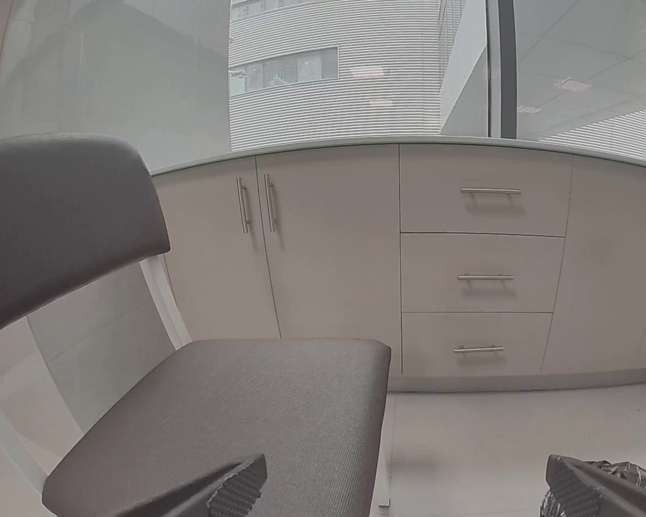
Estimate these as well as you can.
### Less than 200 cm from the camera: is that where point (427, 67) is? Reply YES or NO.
YES

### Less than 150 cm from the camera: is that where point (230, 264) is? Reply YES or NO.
YES

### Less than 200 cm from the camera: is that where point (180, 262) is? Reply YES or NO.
YES

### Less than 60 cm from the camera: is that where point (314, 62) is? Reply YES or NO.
NO

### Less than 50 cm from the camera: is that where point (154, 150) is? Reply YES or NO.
NO

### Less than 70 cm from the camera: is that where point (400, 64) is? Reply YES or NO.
NO

